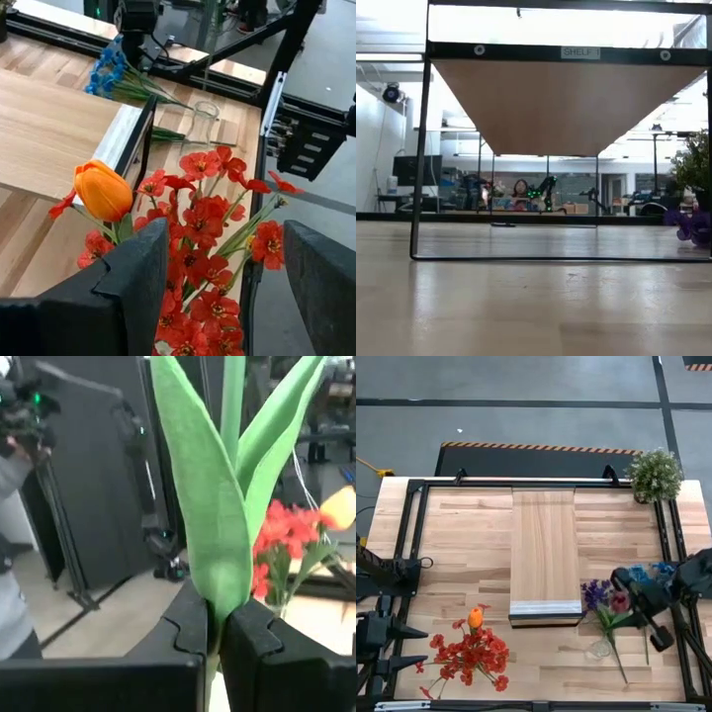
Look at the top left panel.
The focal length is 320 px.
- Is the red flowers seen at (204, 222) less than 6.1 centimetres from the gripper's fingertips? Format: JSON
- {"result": false}
